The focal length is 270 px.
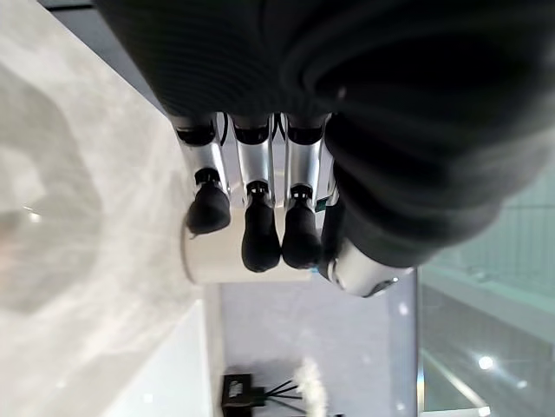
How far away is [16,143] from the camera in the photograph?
0.368 feet

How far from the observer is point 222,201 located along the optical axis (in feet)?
0.419

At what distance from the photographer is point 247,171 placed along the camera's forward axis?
0.150 m

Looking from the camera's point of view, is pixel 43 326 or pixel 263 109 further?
pixel 43 326

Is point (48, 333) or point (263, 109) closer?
point (263, 109)

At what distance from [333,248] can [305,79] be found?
0.078 meters

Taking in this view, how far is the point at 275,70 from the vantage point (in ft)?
0.208

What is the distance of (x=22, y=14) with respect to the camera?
111mm

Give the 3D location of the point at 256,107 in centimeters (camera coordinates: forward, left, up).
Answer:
(7.8, 0.8, 3.4)

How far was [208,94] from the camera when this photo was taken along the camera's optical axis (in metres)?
0.076

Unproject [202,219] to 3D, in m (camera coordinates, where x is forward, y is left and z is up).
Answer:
(0.121, 0.036, 0.003)

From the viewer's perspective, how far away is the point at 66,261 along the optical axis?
0.140 m

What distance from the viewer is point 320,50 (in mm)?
54

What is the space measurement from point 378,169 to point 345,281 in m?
0.073

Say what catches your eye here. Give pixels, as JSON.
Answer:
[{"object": "cup", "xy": [217, 265]}]

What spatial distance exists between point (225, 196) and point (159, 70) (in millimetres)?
68

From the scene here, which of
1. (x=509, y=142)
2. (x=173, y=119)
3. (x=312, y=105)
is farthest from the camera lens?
(x=173, y=119)

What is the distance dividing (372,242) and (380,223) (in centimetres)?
1.4
